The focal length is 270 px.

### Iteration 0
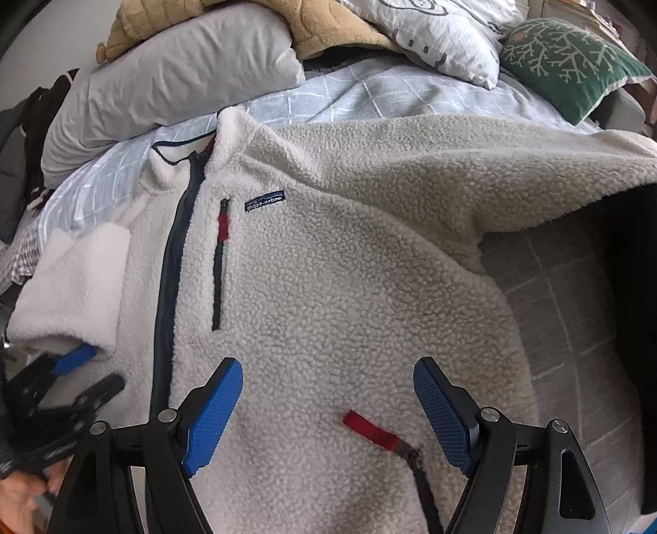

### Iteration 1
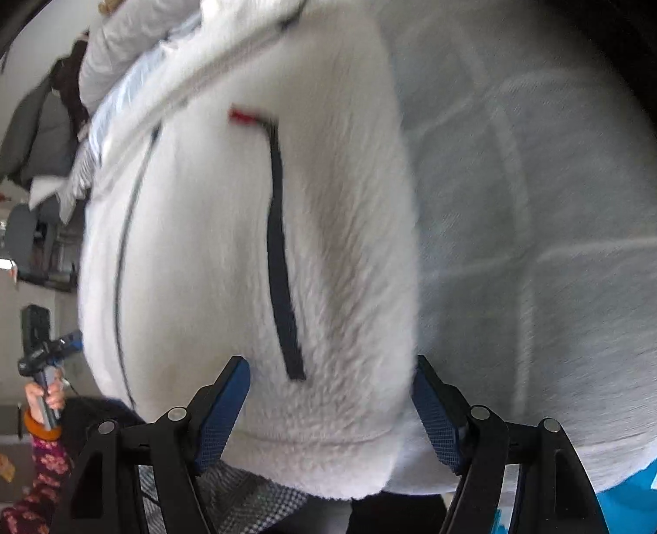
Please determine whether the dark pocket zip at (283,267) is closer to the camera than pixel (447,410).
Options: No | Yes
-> No
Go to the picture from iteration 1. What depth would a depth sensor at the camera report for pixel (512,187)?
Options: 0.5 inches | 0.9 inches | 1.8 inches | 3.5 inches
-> 3.5 inches
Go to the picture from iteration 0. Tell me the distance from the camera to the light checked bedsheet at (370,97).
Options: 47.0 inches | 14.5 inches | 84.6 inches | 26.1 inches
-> 14.5 inches
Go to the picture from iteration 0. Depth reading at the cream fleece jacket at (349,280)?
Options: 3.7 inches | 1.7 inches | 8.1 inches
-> 8.1 inches
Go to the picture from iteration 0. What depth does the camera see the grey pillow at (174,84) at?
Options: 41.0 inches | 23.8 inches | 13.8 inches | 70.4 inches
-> 13.8 inches
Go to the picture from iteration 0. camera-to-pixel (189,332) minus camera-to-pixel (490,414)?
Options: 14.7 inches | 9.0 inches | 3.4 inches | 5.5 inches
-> 5.5 inches
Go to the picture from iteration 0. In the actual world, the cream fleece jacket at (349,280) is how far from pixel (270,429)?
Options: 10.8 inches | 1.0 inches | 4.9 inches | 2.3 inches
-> 4.9 inches
